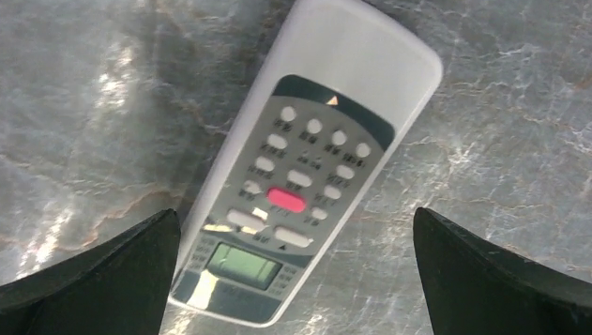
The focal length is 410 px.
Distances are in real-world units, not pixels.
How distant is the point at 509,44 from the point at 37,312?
160 mm

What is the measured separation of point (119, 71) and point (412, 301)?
6.54 inches

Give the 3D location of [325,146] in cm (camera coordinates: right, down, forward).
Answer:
(1.0, -0.7, 13.8)

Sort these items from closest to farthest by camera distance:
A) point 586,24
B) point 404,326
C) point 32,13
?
point 32,13 < point 586,24 < point 404,326

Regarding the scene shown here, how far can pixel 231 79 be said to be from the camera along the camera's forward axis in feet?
0.459

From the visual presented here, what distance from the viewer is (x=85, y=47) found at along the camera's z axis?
0.426 ft

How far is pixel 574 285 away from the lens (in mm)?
82

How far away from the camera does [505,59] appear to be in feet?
0.485

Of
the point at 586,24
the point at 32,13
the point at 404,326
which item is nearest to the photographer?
the point at 32,13

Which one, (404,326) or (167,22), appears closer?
(167,22)

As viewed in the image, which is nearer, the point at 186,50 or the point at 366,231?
the point at 186,50

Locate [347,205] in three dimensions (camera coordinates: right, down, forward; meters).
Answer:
(0.019, 0.014, 0.150)

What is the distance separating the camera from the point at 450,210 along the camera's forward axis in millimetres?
177

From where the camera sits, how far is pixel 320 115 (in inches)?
5.22

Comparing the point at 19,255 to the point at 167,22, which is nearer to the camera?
the point at 167,22

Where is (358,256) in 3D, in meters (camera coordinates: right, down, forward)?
(0.028, 0.040, 0.183)

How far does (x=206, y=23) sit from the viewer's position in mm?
131

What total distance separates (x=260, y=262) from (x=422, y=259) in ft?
0.199

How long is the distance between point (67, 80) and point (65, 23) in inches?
0.71

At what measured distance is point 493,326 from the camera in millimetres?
88

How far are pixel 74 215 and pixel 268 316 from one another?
0.088 meters

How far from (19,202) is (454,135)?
0.169 meters

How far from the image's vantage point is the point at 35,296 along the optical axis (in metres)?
0.077
